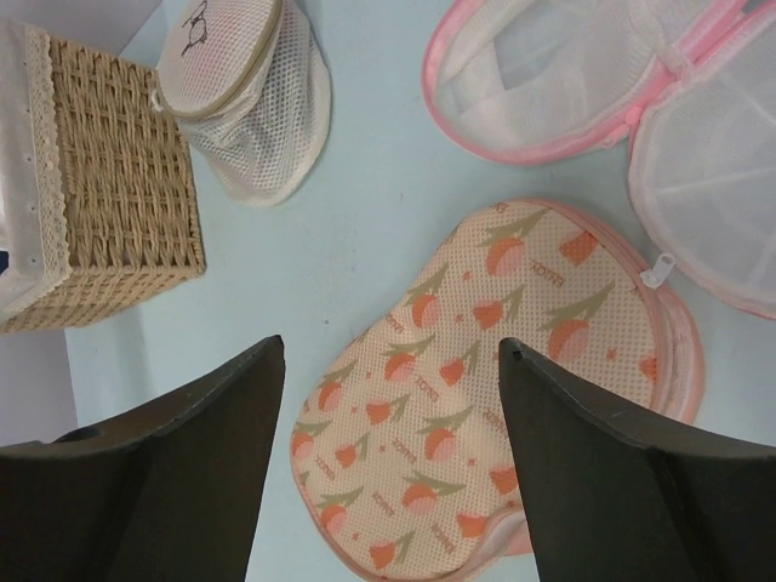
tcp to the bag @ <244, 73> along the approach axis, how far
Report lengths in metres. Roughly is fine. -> 0.30 metres
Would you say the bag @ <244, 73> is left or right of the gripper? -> Left
